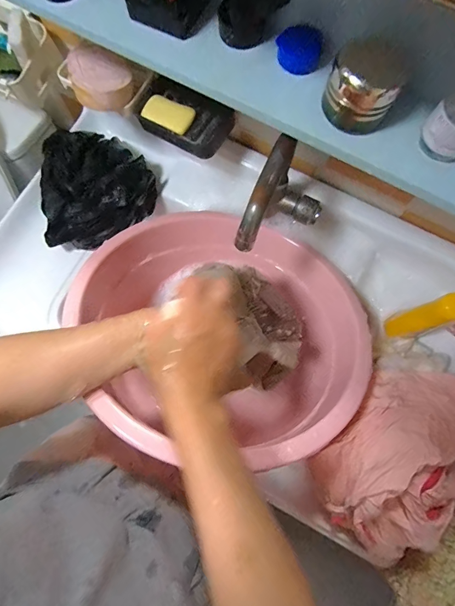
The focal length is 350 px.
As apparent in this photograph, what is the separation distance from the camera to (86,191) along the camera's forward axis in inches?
22.23

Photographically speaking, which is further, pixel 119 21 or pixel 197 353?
pixel 119 21

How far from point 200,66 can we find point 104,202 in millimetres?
271

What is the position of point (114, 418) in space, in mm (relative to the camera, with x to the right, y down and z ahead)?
(-123, 126, 377)

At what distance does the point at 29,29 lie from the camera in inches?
21.38

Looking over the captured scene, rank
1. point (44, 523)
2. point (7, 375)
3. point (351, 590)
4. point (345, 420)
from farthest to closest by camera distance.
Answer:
point (351, 590), point (345, 420), point (7, 375), point (44, 523)

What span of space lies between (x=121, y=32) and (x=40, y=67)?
0.965 ft

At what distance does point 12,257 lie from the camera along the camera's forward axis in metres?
0.59

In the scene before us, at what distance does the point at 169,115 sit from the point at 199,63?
157mm

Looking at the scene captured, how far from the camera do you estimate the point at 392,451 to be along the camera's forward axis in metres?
0.45

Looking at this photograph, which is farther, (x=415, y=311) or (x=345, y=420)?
(x=415, y=311)

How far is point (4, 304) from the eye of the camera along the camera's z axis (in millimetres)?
591

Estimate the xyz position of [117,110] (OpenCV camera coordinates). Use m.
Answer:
(-0.165, -0.288, 0.517)

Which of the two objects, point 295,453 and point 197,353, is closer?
point 197,353

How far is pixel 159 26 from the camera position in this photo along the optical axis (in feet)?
1.25

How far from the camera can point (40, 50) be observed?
56.5 centimetres

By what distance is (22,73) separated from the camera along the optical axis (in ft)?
1.86

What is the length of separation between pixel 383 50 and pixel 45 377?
1.496ft

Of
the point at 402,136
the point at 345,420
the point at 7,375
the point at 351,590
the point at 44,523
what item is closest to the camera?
the point at 44,523

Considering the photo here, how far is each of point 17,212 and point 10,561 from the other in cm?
54.7

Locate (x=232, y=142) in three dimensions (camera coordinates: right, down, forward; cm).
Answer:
(0.9, -28.5, 61.2)

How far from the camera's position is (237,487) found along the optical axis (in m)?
0.29
